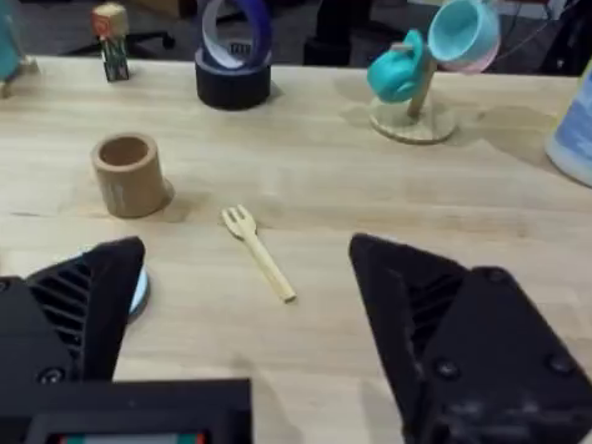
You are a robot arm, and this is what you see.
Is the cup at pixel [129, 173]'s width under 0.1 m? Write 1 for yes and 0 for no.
1
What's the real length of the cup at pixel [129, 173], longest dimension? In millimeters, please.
78 mm
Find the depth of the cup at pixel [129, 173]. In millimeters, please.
389 mm
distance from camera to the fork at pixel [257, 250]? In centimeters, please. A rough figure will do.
39 cm
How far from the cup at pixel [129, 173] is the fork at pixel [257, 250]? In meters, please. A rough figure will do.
0.13 m
